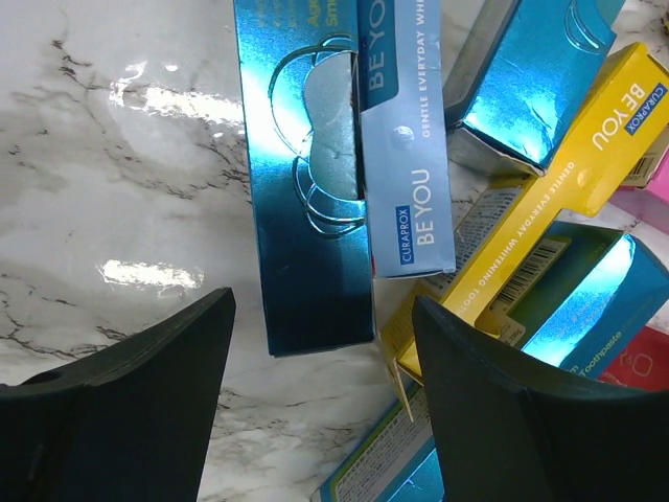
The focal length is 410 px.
The side of the image the teal carton seen at (589, 288) must move toward to reach the slim metallic teal-blue carton seen at (298, 46) is the left.
As viewed by the camera, the gripper fingers sit, relative to the pink carton seen at (642, 194), on the left.
The side of the image the matte yellow carton seen at (623, 114) must move toward to reach the slim metallic teal-blue carton seen at (298, 46) is the left.
For the slim metallic teal-blue carton seen at (298, 46) versus the pink carton seen at (642, 194) in the camera frame, the vertical direction is up.
